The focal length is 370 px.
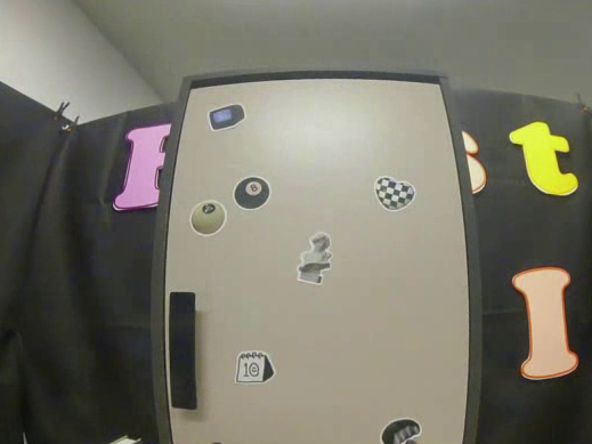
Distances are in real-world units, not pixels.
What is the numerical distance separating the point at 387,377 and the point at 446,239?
0.618 feet

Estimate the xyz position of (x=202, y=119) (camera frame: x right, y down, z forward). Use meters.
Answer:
(-0.124, -0.162, 0.476)

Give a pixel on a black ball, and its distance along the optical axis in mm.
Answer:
(252, 193), 434 mm

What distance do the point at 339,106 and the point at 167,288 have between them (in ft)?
1.084

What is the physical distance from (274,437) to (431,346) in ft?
0.682

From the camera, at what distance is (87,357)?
34.63 inches

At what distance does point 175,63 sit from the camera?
242.3cm

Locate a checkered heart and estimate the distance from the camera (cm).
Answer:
(395, 193), 42.2 cm

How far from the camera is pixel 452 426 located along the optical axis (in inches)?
12.63

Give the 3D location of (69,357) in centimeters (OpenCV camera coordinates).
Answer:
(-68.5, 40.9, 88.8)

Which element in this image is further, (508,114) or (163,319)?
(508,114)

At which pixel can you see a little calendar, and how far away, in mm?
[254,368], 366 mm

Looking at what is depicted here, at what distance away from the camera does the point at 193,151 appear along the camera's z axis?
0.460 meters

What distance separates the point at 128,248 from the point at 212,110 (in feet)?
2.205

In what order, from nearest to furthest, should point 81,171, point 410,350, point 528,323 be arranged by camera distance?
point 410,350, point 528,323, point 81,171

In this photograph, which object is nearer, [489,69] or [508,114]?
[508,114]

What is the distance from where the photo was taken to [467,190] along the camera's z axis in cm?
41.6

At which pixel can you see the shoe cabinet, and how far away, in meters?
(315, 321), 0.379 meters

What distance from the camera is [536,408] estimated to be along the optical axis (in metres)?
0.684

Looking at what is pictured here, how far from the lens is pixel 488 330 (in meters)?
0.801

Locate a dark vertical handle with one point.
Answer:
(183, 349)

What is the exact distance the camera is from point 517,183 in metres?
0.922

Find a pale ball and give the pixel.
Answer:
(208,217)
